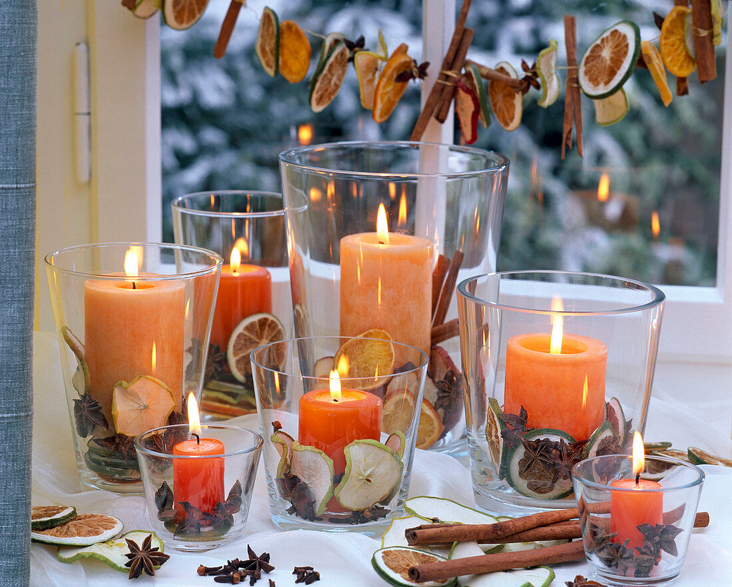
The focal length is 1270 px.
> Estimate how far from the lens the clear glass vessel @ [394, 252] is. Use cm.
Approx. 97.5 centimeters.
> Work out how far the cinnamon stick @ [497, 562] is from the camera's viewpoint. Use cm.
Approx. 80.1 centimeters.
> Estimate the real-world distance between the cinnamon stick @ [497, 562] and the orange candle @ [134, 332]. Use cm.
Approx. 30.8 centimeters.
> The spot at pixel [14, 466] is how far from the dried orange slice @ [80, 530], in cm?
Approx. 9.0 centimeters.
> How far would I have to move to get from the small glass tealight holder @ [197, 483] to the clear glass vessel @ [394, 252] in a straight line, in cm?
Approx. 24.8 centimeters.
